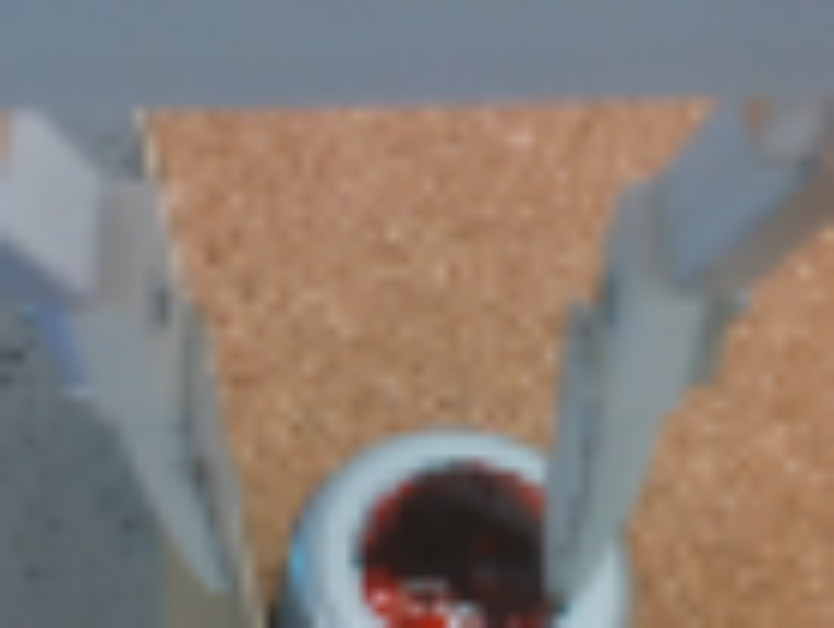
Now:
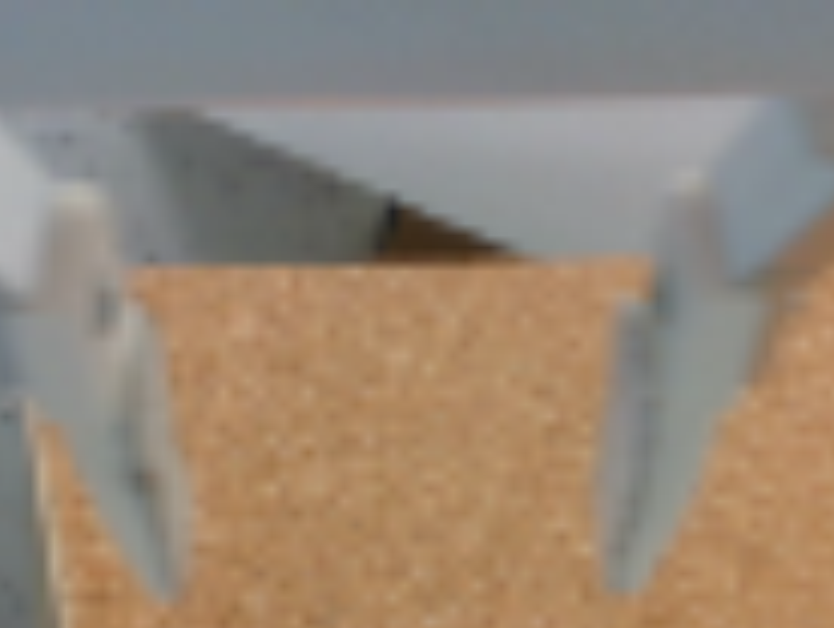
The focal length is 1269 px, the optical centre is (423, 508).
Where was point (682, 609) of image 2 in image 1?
[816, 395]
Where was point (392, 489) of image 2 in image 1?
[521, 275]
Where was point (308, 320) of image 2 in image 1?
[430, 103]
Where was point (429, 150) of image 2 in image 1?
out of view
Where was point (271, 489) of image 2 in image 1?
[401, 276]
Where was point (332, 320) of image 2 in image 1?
[454, 103]
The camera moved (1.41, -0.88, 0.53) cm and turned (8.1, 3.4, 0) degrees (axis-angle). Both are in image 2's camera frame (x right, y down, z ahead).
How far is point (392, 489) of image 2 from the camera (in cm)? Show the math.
Match in image 1: (521, 275)
Lens distortion: small
Without the rotation = (521, 275) rotated by (-8.1, -3.4, 0) degrees = (444, 457)
Shift in x = 444 - 392 = 52 px
Pixels from centre = 444 - 423 = 21 px
Depth = (focal length · move right - pixels from centre · move ahead) / shift = (1269 · 1.41 - 21 · 0.53) / 52 = (1789.29 - 11.13) / 52 = 1778.16 / 52 = 34.2 cm
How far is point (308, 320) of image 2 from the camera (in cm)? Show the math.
Match in image 1: (430, 103)
Lens distortion: small
Without the rotation = (430, 103) rotated by (-8.1, -3.4, 0) degrees = (356, 293)
Shift in x = 356 - 308 = 48 px
Pixels from centre = 356 - 423 = -67 px
Depth = (focal length · move right - pixels from centre · move ahead) / shift = (1269 · 1.41 - (-67) · 0.53) / 48 = (1789.29 - (-35.51)) / 48 = 1824.8 / 48 = 38.0 cm
